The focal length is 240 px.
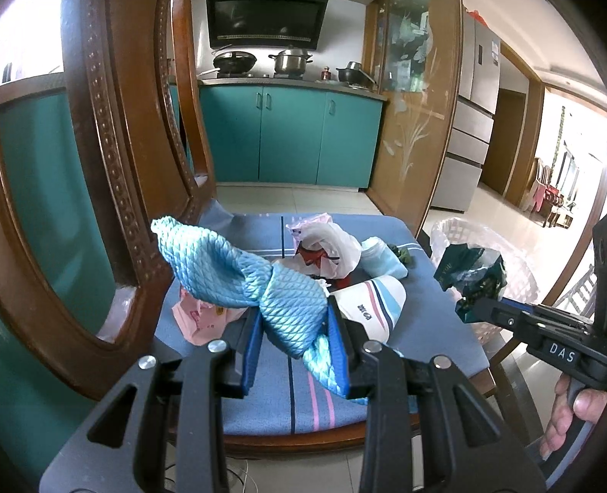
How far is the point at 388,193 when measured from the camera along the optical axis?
4.893 ft

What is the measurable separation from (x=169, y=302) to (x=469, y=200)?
2.318m

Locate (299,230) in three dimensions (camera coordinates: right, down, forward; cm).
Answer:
(-0.5, -2.4, 33.8)

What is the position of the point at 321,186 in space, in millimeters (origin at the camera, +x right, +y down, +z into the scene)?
(137, -451, 1718)

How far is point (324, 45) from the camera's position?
4.699ft

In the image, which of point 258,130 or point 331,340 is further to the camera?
point 258,130

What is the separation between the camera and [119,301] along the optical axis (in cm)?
14.7

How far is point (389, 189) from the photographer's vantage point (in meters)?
1.480

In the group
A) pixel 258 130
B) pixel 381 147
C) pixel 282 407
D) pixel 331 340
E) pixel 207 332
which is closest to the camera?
pixel 331 340

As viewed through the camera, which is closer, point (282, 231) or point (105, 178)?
point (105, 178)

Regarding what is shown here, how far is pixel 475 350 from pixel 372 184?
65.62 inches

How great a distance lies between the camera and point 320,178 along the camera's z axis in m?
1.679

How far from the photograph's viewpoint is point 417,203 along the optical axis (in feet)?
3.799

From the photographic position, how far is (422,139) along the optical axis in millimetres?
1061

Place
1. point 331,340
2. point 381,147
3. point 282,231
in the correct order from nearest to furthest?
point 331,340, point 282,231, point 381,147

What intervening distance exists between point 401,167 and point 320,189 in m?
0.649

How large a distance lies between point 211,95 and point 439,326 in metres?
1.617

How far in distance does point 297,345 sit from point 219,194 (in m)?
1.569

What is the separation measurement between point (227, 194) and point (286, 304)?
1.542 meters

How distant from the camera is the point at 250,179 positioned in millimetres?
1603

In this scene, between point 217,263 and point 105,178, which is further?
point 105,178

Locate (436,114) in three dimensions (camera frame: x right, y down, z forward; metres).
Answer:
(0.672, -0.654, 0.907)

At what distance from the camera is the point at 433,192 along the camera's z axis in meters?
1.032
